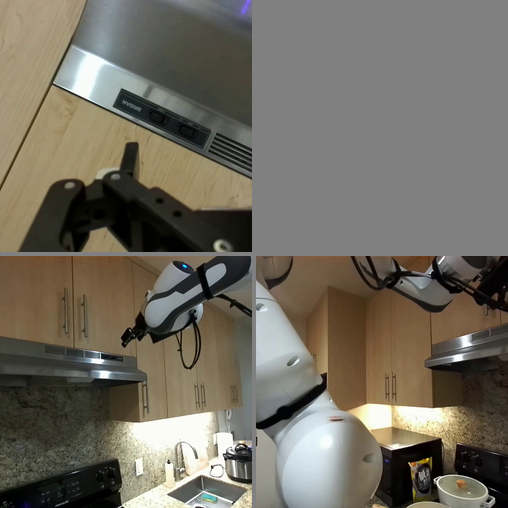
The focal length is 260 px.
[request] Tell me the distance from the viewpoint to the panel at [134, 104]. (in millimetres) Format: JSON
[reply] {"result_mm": 371}
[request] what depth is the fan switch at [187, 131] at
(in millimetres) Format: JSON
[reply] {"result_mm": 353}
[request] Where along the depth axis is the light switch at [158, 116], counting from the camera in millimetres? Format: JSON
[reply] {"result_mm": 362}
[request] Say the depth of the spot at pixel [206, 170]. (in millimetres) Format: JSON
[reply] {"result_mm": 351}
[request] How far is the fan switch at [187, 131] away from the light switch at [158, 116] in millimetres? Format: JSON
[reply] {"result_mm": 46}
